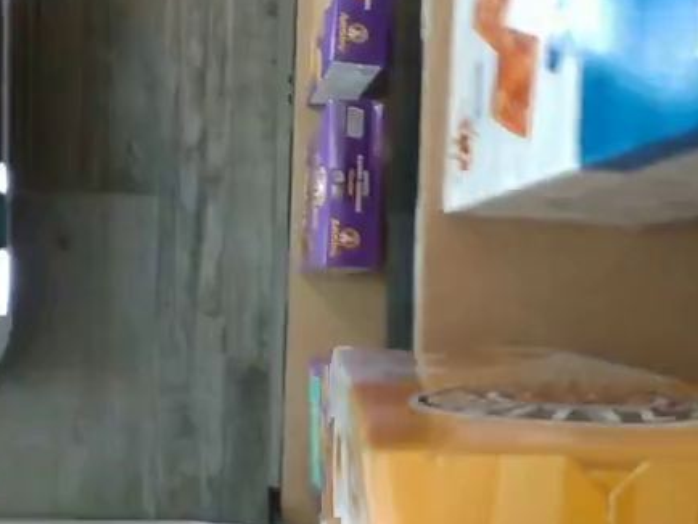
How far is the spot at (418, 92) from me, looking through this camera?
374 mm.

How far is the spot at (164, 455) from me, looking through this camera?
1043 mm.

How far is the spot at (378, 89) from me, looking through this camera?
922 mm.

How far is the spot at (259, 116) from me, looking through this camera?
1070 mm.

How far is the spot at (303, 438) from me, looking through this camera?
993 mm.

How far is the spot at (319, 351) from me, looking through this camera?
1000 mm.

